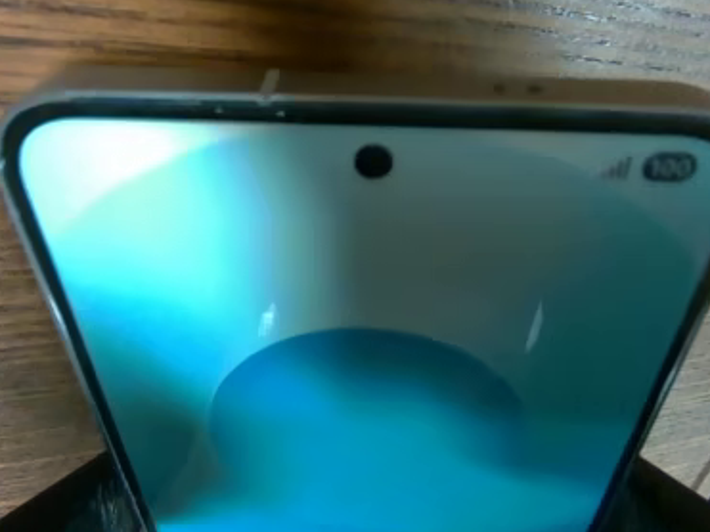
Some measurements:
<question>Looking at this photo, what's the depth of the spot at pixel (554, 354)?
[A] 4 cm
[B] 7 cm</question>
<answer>[B] 7 cm</answer>
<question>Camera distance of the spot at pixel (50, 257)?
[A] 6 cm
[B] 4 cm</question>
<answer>[A] 6 cm</answer>
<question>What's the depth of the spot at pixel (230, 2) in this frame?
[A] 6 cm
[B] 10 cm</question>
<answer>[A] 6 cm</answer>
